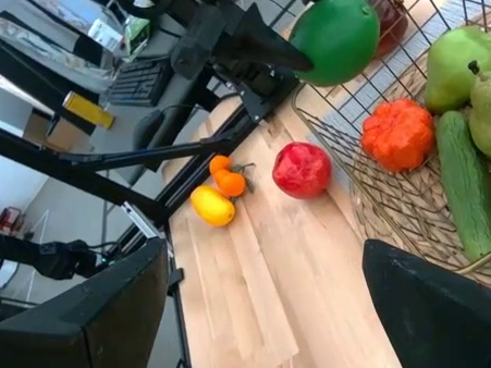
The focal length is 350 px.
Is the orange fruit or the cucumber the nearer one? cucumber
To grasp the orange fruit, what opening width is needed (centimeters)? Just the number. 7.9
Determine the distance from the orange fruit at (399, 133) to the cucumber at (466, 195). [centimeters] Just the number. 9.5
